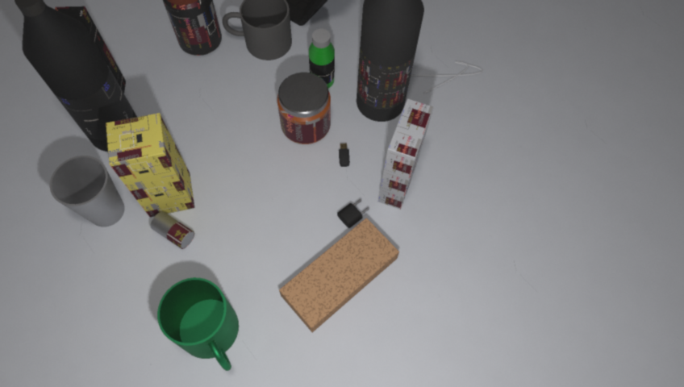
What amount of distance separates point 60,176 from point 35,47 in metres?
0.190

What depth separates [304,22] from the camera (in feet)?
3.475

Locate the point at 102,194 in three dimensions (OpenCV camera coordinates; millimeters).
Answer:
(-347, 2, 808)

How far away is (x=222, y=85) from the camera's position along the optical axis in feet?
3.346

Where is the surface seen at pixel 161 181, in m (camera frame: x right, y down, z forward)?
(-0.262, -0.017, 0.814)

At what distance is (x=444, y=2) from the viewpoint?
1114mm

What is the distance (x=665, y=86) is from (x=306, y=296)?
30.29 inches

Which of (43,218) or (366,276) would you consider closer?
(366,276)

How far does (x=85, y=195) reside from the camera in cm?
88.9

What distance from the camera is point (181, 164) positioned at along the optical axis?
0.874 metres

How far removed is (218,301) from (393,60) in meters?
0.449

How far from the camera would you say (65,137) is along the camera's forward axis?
96.8cm

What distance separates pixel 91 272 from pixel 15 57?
0.465 m

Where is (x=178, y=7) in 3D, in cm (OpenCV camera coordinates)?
(-27.2, -30.9, 93.1)

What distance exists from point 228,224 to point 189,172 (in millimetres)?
116

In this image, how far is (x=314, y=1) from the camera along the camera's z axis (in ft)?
3.585

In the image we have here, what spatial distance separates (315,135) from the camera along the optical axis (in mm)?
944

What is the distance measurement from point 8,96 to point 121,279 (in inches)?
16.65

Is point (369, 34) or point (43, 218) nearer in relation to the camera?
point (369, 34)

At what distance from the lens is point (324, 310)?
812 mm
